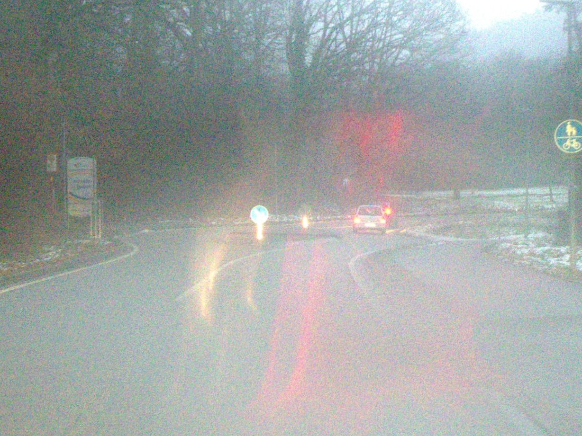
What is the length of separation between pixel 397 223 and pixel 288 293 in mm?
24627

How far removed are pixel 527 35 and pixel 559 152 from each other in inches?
84.9

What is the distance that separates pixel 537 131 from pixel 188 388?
1741 centimetres

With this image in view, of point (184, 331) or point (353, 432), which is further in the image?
point (184, 331)

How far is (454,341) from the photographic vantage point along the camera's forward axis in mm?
18684

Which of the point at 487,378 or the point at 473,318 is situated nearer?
the point at 487,378

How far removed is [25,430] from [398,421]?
2559 millimetres

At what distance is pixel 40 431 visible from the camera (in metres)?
10.7

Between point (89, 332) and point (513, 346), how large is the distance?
4712mm

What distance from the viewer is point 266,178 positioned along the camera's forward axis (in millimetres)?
54749

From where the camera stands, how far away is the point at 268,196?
54749 millimetres

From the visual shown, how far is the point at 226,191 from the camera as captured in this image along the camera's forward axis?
180 ft

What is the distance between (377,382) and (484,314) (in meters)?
7.71

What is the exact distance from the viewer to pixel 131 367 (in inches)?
572

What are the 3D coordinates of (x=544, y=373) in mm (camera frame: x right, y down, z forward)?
(2278, 1394, 14621)

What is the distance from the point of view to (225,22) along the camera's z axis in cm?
5984

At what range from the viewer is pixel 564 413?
11892 millimetres

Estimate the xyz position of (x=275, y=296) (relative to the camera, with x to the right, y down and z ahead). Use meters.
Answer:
(-0.54, 2.63, 54.86)

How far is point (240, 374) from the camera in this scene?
46.3 feet

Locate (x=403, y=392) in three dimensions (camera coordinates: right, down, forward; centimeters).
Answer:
(89, 138, 1290)

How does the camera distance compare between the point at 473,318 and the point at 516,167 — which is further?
the point at 516,167

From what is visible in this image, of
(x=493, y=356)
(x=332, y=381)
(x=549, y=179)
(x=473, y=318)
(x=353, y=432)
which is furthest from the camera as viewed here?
(x=549, y=179)

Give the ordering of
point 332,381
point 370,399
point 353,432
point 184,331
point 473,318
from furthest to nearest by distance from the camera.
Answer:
point 473,318, point 184,331, point 332,381, point 370,399, point 353,432
